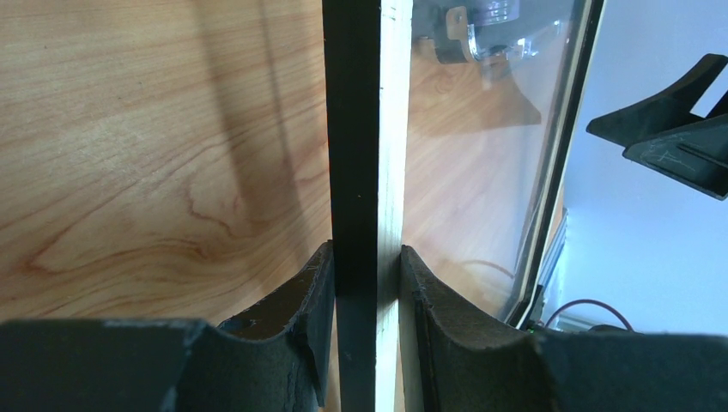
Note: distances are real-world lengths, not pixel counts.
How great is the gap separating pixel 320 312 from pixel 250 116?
78 mm

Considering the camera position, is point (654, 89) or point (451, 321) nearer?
point (451, 321)

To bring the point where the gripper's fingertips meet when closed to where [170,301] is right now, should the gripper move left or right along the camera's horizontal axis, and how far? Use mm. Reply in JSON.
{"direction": "left", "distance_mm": 62}

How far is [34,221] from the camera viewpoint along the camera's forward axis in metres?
0.087

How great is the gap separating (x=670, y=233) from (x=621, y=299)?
0.194 m

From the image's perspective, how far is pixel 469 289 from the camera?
0.340 meters

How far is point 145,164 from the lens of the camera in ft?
0.342

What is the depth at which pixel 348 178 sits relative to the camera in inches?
4.46

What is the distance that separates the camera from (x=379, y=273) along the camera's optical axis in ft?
0.411

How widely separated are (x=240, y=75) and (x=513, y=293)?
17.99 inches

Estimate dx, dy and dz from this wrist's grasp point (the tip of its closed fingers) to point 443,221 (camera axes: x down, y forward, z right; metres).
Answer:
(-0.009, 0.122, 0.054)

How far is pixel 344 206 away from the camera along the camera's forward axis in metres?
0.118

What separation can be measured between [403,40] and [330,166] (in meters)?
0.041

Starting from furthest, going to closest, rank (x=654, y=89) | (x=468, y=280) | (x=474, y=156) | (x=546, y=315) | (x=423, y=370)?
1. (x=546, y=315)
2. (x=654, y=89)
3. (x=468, y=280)
4. (x=474, y=156)
5. (x=423, y=370)

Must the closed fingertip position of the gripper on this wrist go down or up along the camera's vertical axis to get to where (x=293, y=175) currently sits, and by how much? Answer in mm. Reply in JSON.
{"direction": "up", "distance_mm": 31}

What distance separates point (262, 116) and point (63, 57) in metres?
0.057

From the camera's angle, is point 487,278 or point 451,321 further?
point 487,278

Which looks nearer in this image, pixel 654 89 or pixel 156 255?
pixel 156 255

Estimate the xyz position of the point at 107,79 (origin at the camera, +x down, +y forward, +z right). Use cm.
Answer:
(-3.3, 9.4, -6.7)

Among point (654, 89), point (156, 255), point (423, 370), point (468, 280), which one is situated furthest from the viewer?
point (654, 89)

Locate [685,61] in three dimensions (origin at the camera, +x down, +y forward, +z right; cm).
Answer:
(-20.7, 51.3, 44.0)

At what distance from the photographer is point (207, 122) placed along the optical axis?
11.7 centimetres

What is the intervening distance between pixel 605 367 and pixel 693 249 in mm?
821

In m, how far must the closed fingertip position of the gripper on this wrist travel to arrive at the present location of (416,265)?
0.034

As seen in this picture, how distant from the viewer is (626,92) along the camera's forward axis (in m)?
0.567

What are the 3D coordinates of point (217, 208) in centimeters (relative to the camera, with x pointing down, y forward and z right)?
(0.0, 12.5, -5.2)

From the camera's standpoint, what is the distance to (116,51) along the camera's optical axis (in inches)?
3.71
